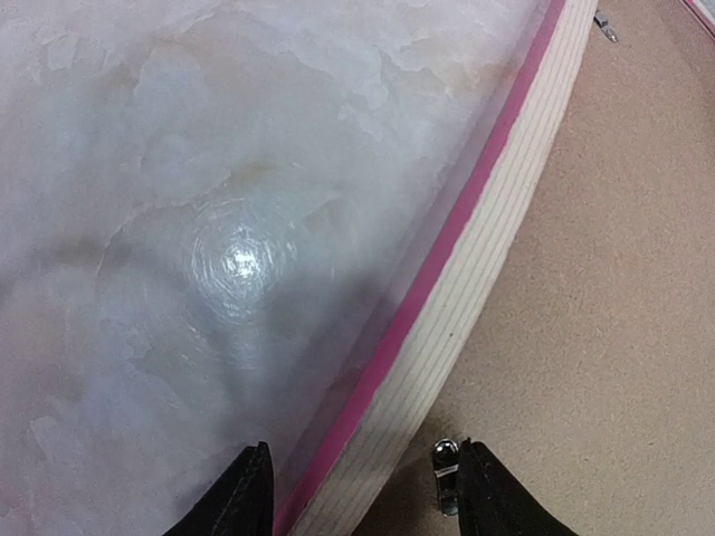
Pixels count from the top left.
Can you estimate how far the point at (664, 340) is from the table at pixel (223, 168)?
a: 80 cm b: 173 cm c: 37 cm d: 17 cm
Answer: d
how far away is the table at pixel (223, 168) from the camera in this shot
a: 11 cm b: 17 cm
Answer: a
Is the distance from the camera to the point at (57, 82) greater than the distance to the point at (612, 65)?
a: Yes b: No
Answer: b
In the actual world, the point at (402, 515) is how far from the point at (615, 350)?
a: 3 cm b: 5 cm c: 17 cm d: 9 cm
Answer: d
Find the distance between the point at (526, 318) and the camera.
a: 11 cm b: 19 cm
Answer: a
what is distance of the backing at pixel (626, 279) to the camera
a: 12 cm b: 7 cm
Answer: a
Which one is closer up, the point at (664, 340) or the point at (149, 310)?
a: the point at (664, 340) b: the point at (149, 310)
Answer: b
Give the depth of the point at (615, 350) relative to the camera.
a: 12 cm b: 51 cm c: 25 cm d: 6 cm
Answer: a
